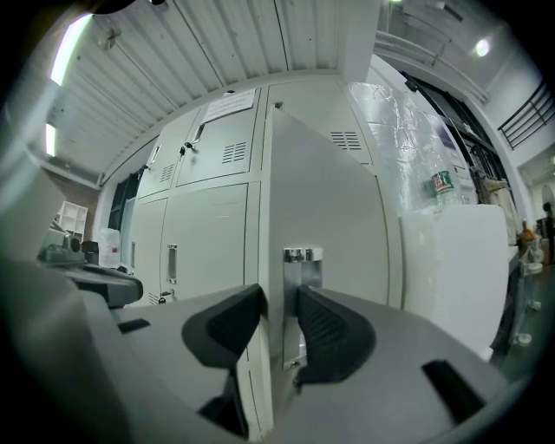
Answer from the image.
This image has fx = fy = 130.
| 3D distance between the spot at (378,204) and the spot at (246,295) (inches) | 10.5 |
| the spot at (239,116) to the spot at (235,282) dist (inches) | 19.3 |
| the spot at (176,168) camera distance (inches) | 14.5 |
